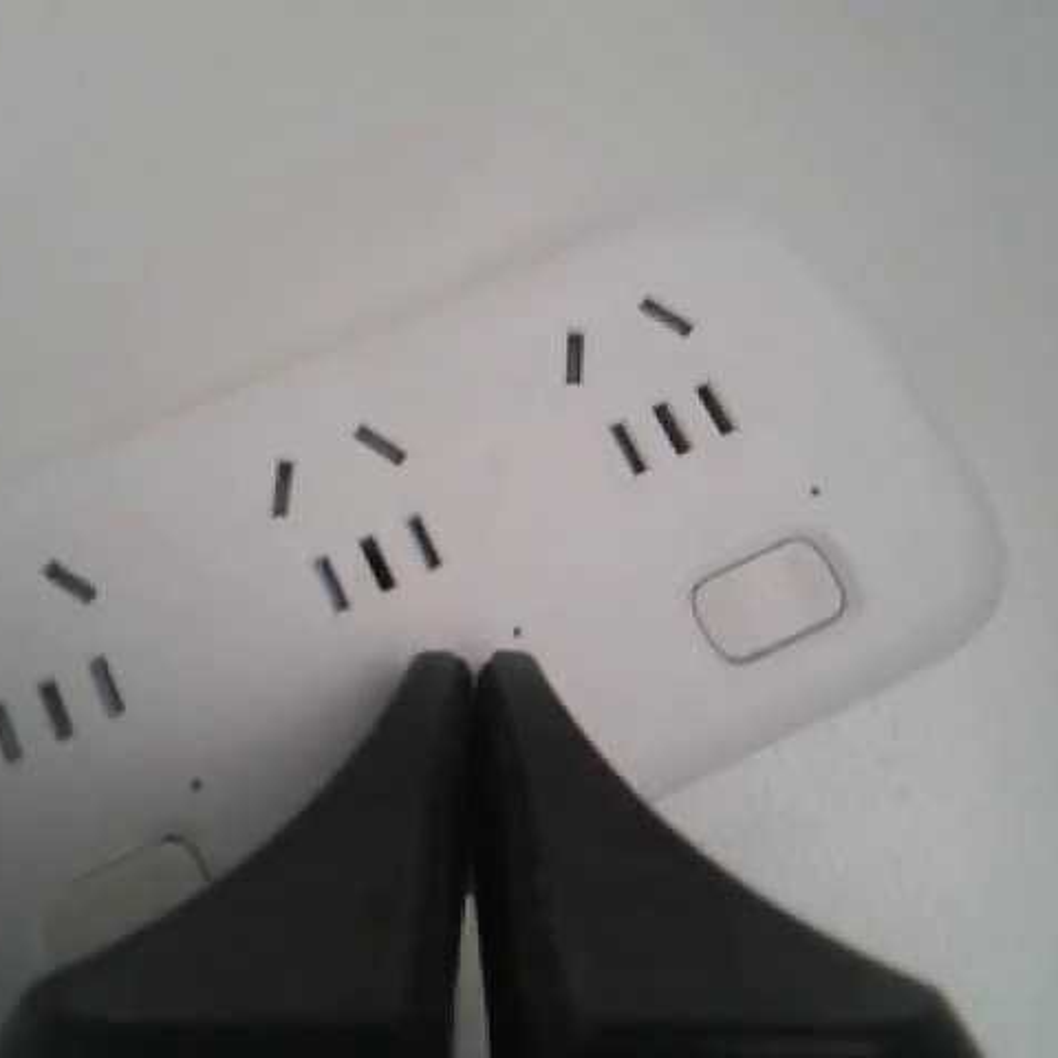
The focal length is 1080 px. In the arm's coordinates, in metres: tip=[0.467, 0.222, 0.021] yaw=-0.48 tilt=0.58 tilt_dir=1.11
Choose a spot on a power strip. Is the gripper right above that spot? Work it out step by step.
Power strip: pixel (644, 468)
Spot straight below the gripper: (468, 778)
Error right in the image: about 0.023 m
Error up in the image: about 0.040 m
Image right, in the arm's axes = (cos(yaw), sin(yaw)) = (cos(-0.48), sin(-0.48)) = (0.887, -0.462)
Image up, in the arm's axes = (-sin(yaw), cos(yaw)) = (0.462, 0.887)
Move = error right * image right + error up * image up = 0.023 * (0.887, -0.462) + 0.040 * (0.462, 0.887) = (0.039, 0.025) m
New position = tip + move = (0.467, 0.222) + (0.039, 0.025) = (0.506, 0.247) m
Distance to move = sqrt(0.039^2 + 0.025^2) = 0.046 m
Lined up (within 0.02 m)? 0.046 >= 0.02, so no
